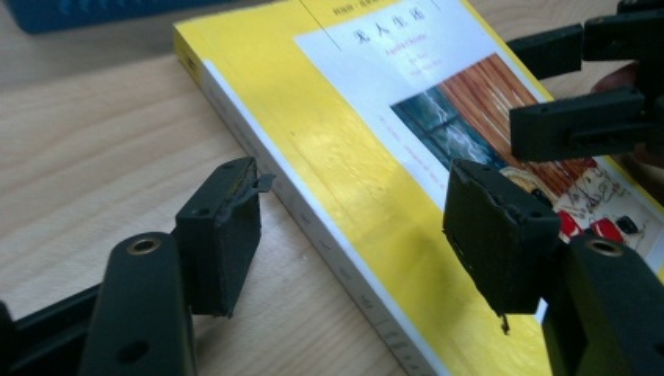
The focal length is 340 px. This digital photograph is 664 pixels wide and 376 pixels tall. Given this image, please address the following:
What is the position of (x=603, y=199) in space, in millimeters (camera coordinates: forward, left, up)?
(148, -119, -5)

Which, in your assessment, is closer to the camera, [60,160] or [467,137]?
[60,160]

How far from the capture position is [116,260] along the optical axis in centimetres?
6.2

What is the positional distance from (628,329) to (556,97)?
0.20 metres

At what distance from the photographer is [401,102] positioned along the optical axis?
139mm

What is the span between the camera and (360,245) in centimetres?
10.4

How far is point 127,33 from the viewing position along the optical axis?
13.5cm

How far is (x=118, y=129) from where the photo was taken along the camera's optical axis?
114mm

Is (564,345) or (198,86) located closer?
(564,345)

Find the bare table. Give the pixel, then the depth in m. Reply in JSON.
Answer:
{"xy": [94, 157], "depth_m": 0.107}

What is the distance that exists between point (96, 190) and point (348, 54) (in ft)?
0.35

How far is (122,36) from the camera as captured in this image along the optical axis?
0.440ft

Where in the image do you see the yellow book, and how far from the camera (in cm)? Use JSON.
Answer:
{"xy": [345, 157], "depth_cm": 11.8}

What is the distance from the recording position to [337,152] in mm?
118

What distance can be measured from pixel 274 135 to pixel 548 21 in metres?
0.29

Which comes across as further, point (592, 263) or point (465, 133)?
point (465, 133)

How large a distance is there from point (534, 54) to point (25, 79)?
0.22 metres

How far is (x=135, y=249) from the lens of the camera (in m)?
0.07

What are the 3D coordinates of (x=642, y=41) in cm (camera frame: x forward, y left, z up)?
(15.4, -14.1, 6.7)
